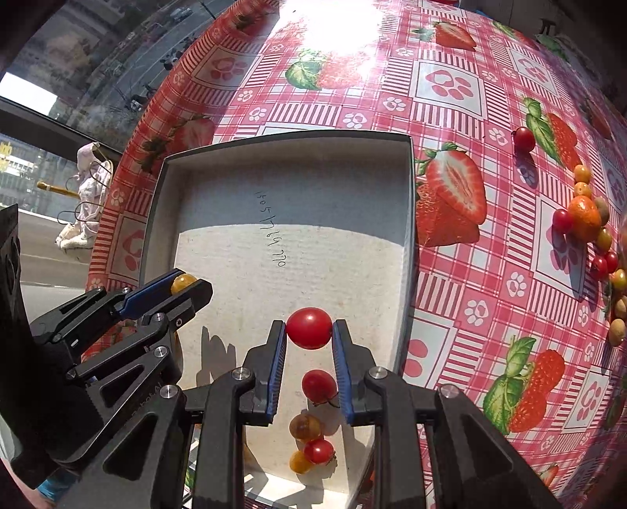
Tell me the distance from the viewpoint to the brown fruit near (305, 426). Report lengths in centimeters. 14.3 centimeters.
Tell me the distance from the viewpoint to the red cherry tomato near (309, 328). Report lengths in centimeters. 11.6 centimeters.
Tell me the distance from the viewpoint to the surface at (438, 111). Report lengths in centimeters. 15.2 centimeters.
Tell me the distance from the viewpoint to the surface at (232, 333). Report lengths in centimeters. 18.0 centimeters.
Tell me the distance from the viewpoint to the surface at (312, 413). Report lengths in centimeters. 15.8 centimeters.
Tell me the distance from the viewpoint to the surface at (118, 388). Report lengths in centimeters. 7.0 centimeters.
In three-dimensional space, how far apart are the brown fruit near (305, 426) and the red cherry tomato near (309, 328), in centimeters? 8.6 centimeters.
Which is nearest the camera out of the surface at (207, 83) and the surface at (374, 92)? The surface at (374, 92).
